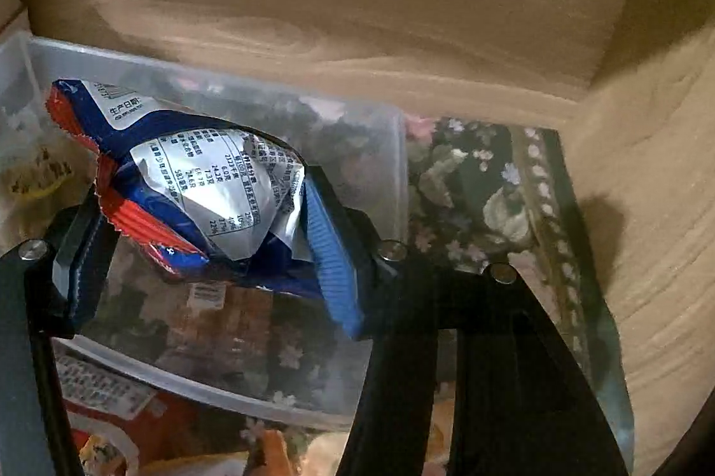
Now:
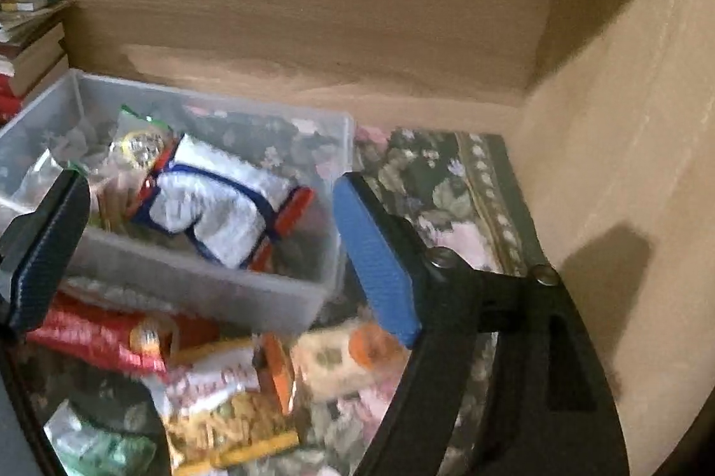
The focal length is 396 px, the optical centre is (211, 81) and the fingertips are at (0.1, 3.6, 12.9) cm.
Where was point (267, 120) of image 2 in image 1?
[277, 99]
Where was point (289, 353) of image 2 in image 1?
[295, 460]
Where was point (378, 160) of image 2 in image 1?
[420, 160]
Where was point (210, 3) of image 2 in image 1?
out of view
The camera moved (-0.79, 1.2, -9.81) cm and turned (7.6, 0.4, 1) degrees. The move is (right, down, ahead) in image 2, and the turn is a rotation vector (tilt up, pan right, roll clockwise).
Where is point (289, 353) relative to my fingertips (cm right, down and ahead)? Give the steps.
In image 1: (295, 460)
Lens distortion: too large to triangulate
Estimated depth ≈ 17.3 cm
Right of the camera ≈ 4.2 cm
Down from the camera ≈ 14.6 cm
Offset = (right, down, depth) - fingertips = (4.2, 14.6, 17.3) - (0.1, 3.6, 12.9) = (4.1, 11.0, 4.4) cm
Between the fingers? no
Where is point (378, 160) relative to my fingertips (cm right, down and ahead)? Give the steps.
In image 1: (420, 160)
Lens distortion: significant, but it mostly cancels in the depth
Corrected for the turn = (420, 160) rotated by (-7.6, -0.4, -1) degrees = (426, 212)
Disparity in y = 212 - 160 = 52 px
Pixels from centre = 212 - 81 = 131 px
Depth = (focal length · move down - pixels from centre · move ahead) / disparity = (396 · 1.2 - 131 · (-9.81)) / 52 = (475.2 - (-1285.11)) / 52 = 1760.31 / 52 = 33.9 cm
Right of the camera ≈ 15.4 cm
Down from the camera ≈ 7.3 cm
Offset = (right, down, depth) - fingertips = (15.4, 7.3, 33.9) - (0.1, 3.6, 12.9) = (15.3, 3.7, 21.0) cm
Between the fingers? no
